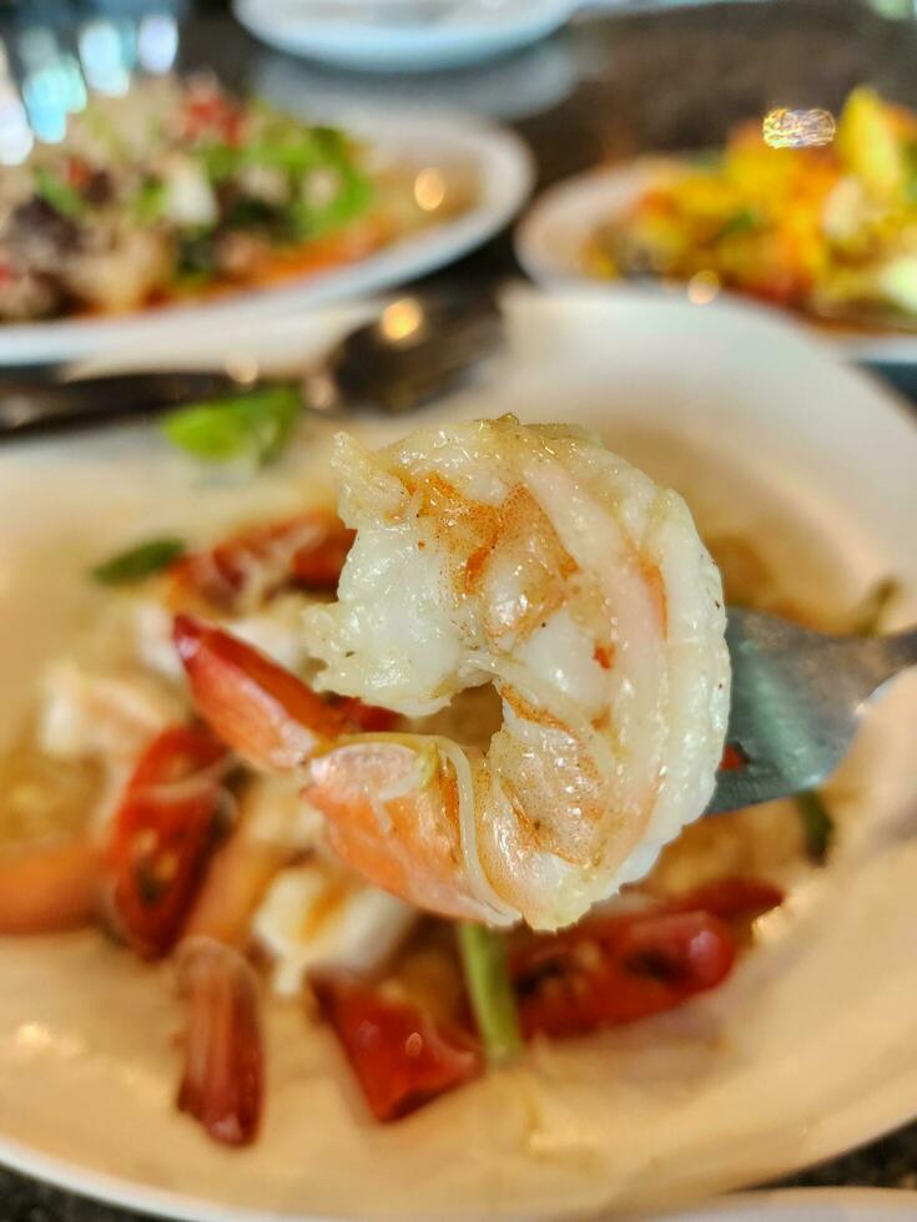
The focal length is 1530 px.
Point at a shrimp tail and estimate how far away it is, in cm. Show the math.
Position in the image: (222, 1043)
Opposite edges: (210, 938), (230, 1145)
Span in the image = sqrt((230 - 210)^2 + (1145 - 938)^2) = 208 px
Physical span: about 2.8 cm
Depth = focal length * physical span / span in the image = 1530 * 2.8 / 208 = 20.6 cm
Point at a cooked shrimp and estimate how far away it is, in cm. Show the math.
Position in the image: (519, 626)
Opposite edges: (441, 910), (560, 428)
Span in the image = sqrt((560 - 441)^2 + (910 - 428)^2) = 496 px
Physical span: about 5.5 cm
Depth = focal length * physical span / span in the image = 1530 * 5.5 / 496 = 17.0 cm
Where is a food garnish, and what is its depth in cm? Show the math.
Position in the image: (139, 561)
Opposite edges: (92, 579), (184, 544)
Span in the image = sqrt((184 - 92)^2 + (579 - 544)^2) = 98 px
Physical span: about 1.8 cm
Depth = focal length * physical span / span in the image = 1530 * 1.8 / 98 = 28.1 cm
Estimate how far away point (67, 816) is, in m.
0.24
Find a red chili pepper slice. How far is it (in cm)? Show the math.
Position in the image: (635, 958)
Opposite edges: (520, 1005), (782, 898)
Span in the image = sqrt((782 - 520)^2 + (1005 - 898)^2) = 283 px
Physical span: about 3.9 cm
Depth = focal length * physical span / span in the image = 1530 * 3.9 / 283 = 21.1 cm
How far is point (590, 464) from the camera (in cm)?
16.9
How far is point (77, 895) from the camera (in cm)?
22.5
